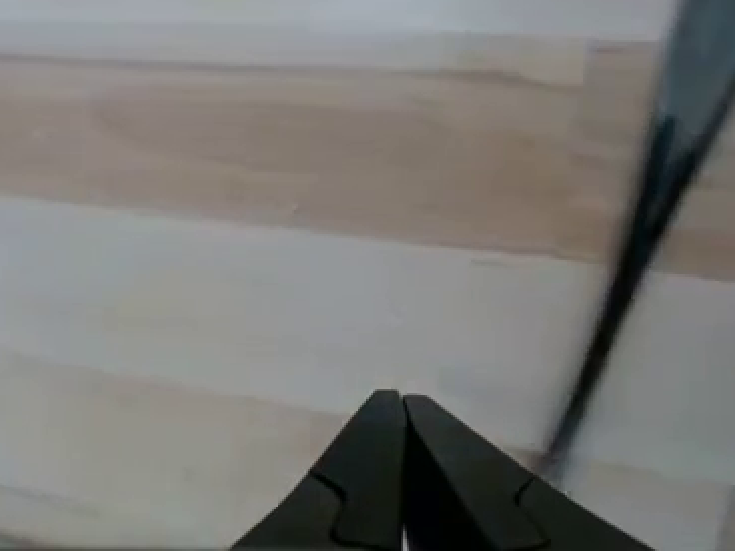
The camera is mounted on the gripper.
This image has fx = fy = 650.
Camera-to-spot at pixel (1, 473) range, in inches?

7.5 in.

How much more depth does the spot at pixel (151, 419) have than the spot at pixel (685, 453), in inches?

1.2 in.

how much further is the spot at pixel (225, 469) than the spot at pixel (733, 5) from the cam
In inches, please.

1.8 in.

